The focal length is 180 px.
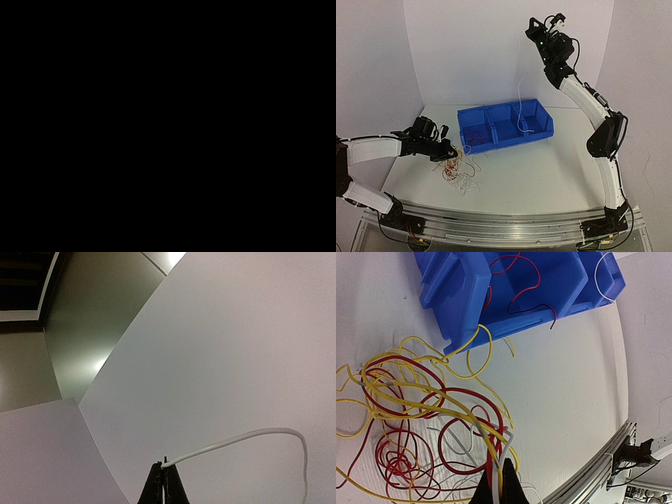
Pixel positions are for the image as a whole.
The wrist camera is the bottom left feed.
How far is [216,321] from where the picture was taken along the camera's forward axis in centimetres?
33.5

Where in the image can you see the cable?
(236, 440)

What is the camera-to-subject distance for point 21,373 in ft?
3.046

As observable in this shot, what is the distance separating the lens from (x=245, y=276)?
28.2 cm

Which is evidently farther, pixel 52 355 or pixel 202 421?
pixel 52 355

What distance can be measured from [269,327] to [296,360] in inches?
2.93

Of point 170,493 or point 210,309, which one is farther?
point 210,309

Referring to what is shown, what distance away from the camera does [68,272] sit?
2.854ft

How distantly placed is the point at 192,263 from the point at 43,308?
134.5 centimetres

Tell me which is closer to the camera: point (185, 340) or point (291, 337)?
point (291, 337)

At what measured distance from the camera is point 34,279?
115.9 cm

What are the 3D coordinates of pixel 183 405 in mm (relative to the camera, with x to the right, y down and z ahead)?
(45, 63, 412)

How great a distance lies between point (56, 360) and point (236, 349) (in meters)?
1.142

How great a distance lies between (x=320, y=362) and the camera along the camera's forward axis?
0.221 m

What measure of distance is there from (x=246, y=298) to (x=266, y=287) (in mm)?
46

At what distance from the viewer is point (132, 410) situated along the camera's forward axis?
0.532m

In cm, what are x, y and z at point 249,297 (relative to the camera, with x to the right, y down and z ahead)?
(15.7, -15.0, 28.5)

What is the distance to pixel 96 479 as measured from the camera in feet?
2.030
